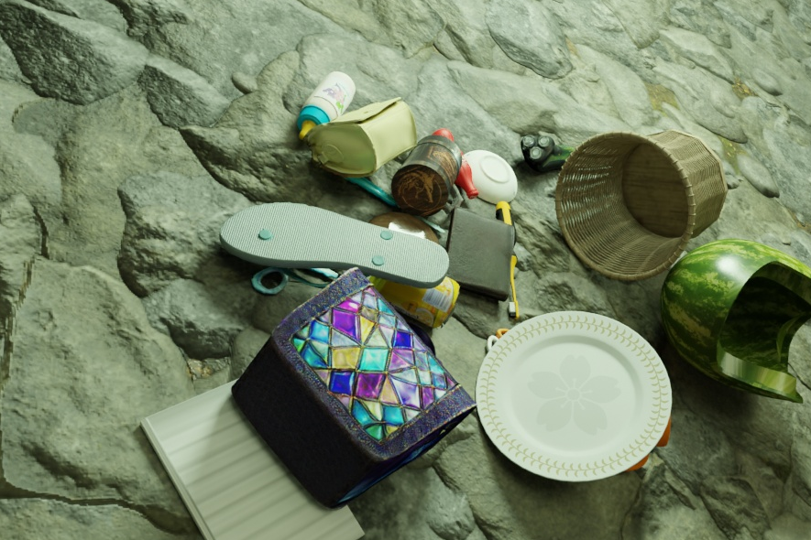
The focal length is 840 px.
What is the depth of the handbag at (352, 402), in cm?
91.0
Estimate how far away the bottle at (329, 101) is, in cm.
118.0
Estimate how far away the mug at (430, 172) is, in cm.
118.9
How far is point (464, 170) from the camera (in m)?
1.25
